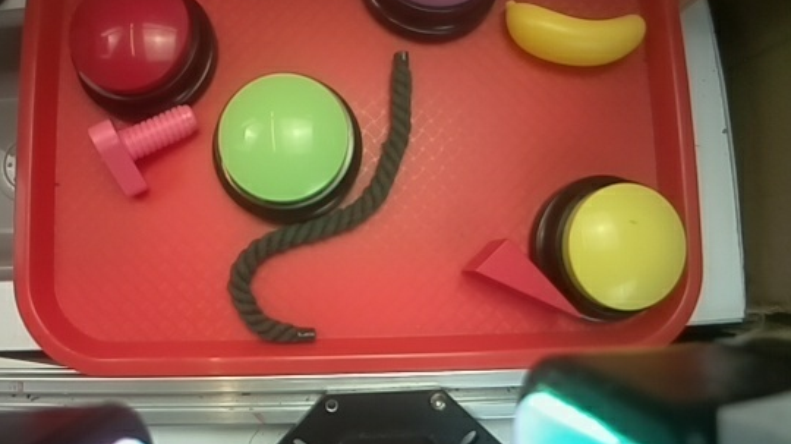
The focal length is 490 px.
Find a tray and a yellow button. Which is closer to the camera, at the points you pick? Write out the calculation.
Tray: at (120, 279), depth: about 28.9 cm
Yellow button: at (624, 232), depth: about 25.6 cm
Depths: 25.6 < 28.9
Closer to the camera: yellow button
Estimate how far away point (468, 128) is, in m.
0.298
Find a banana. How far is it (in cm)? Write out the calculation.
Pixel: (555, 37)
Edges: (570, 65), (575, 18)
Span in the image = sqrt((575 - 570)^2 + (65 - 18)^2) = 47 px
Physical span: about 2.7 cm
Depth = focal length * physical span / span in the image = 490 * 2.7 / 47 = 28.1 cm
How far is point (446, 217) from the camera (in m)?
0.294
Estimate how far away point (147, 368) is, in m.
0.280
